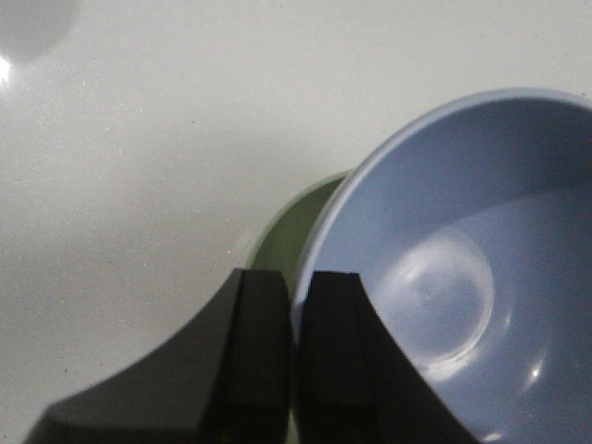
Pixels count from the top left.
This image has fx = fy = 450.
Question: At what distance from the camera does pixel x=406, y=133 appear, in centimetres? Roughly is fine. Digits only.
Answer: 13

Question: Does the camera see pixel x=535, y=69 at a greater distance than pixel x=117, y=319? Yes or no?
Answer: Yes

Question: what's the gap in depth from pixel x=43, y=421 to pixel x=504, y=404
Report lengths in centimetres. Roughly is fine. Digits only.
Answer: 10

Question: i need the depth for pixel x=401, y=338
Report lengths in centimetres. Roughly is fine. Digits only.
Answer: 17

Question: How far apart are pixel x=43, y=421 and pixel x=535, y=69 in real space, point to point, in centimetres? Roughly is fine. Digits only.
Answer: 32

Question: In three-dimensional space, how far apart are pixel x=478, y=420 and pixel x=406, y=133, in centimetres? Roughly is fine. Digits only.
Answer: 11

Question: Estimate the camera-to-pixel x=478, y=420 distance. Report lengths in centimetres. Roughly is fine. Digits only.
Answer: 16

